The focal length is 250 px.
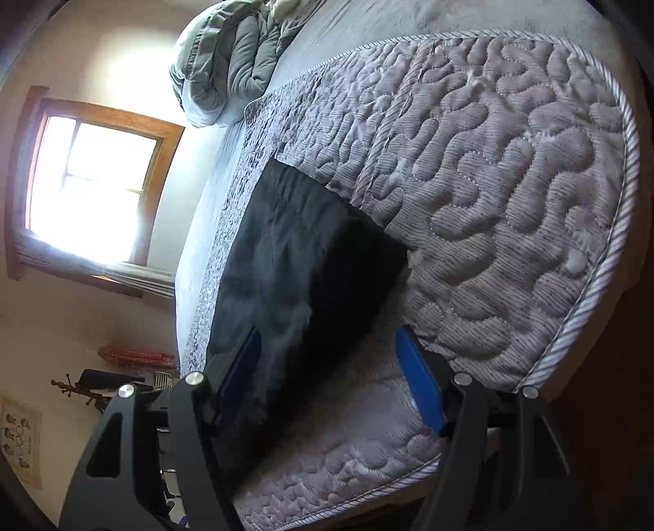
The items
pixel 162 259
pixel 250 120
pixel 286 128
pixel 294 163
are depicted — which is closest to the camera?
pixel 294 163

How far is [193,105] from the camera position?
2.329 feet

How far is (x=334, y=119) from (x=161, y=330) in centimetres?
281.6

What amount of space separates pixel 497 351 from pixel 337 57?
0.35 m

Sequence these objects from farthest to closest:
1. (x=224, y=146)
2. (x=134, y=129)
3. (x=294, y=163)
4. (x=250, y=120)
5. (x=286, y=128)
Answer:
(x=134, y=129)
(x=224, y=146)
(x=250, y=120)
(x=286, y=128)
(x=294, y=163)

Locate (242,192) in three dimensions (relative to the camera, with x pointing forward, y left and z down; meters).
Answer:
(0.494, 0.181, -0.162)

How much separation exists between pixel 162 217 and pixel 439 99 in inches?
88.04

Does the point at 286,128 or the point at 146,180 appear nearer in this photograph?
the point at 286,128

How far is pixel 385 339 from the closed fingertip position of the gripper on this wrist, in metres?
0.03

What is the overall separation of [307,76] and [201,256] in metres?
0.81

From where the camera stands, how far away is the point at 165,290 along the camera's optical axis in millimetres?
1920

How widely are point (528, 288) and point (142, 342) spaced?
3.07 metres

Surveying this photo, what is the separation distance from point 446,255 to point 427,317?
3.1cm

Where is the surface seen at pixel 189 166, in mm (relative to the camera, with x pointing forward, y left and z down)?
(1679, 1119, -826)

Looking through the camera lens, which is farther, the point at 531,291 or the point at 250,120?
the point at 250,120

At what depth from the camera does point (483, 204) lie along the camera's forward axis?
9.8 centimetres

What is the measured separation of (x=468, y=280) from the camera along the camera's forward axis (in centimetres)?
10.1

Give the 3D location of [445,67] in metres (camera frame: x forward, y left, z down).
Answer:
(0.117, -0.081, -0.139)

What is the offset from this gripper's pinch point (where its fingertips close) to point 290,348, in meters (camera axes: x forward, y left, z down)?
(0.010, 0.023, 0.009)

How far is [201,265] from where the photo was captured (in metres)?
0.88

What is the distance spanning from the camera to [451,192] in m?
0.11

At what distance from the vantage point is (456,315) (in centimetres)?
10.3

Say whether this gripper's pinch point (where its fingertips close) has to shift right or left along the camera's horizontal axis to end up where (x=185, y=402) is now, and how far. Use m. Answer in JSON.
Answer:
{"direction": "left", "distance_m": 0.045}

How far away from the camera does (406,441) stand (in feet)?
0.34

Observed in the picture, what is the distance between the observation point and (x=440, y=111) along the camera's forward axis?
120 mm

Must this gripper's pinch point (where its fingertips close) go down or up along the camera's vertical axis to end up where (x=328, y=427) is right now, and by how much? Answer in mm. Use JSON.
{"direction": "down", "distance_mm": 73}

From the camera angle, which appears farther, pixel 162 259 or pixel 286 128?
pixel 162 259
